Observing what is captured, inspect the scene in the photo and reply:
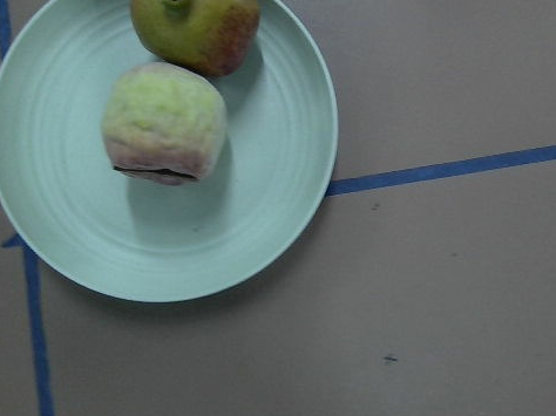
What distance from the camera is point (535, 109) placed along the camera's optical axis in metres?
0.377

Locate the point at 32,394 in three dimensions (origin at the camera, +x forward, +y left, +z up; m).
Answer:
(0.386, 0.168, -0.128)

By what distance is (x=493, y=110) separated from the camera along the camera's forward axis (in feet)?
1.242

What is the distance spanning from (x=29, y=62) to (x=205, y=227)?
6.30 inches

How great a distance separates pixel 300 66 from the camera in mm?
367

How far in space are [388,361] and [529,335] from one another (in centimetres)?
10.1

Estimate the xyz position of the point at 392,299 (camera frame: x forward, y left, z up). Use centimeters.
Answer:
(37.7, -8.0, -6.4)

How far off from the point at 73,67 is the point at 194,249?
150 millimetres

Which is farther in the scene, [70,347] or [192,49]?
[70,347]

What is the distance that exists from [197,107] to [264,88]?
0.254 ft

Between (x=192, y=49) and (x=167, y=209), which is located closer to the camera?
(x=192, y=49)

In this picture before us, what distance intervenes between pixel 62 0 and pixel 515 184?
13.15 inches

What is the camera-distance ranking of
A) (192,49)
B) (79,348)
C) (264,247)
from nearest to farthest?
(192,49) → (264,247) → (79,348)

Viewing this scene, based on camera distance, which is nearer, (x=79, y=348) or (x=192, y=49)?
(x=192, y=49)

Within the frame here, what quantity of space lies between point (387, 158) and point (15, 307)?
0.913ft

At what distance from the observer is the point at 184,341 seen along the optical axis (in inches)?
15.06

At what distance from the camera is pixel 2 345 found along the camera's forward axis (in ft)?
1.273

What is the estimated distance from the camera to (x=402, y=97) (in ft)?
1.251

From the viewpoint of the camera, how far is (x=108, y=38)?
1.245 ft

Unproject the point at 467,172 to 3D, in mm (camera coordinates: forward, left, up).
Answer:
(378, -135, 25)

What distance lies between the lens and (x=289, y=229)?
354 mm

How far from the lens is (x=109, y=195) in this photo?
0.382 meters

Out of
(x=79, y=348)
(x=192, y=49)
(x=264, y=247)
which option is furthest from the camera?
(x=79, y=348)
